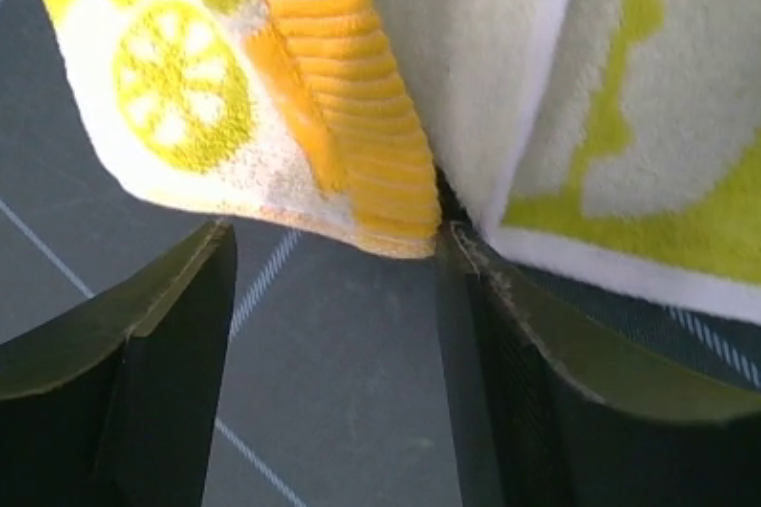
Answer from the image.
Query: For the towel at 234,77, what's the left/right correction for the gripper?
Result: 0.020 metres to the left
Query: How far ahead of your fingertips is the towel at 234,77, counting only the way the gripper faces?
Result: 0.030 metres
